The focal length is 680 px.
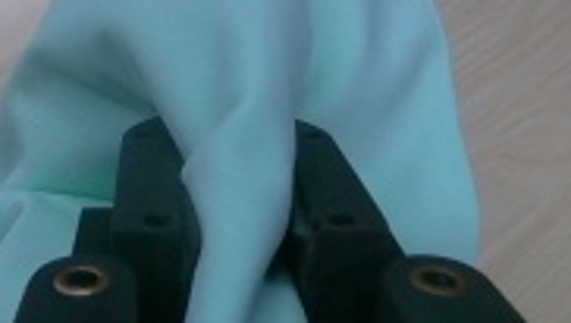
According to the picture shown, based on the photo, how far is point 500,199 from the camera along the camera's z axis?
29.6cm

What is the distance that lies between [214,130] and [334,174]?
1.7 centimetres

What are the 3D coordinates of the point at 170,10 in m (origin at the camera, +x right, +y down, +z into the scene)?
(-0.018, -0.023, 0.103)

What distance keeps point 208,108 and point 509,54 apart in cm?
27.3

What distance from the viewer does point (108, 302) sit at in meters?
0.067

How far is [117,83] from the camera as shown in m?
0.103

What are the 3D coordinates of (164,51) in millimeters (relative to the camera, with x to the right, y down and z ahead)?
(-18, -16, 97)

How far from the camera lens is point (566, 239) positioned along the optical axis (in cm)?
29.0

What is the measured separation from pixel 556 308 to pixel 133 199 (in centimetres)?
23.0

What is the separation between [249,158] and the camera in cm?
8.8

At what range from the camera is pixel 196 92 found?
0.310ft

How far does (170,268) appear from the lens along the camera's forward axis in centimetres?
7.7

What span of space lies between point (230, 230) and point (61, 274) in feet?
0.069

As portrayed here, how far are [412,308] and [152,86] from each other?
47 millimetres

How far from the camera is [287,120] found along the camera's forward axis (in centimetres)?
9.5

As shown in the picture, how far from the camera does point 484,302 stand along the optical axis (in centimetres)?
7.4

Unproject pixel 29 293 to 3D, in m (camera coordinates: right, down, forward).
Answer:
(-0.026, 0.014, 0.067)

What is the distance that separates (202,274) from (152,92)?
0.099 ft
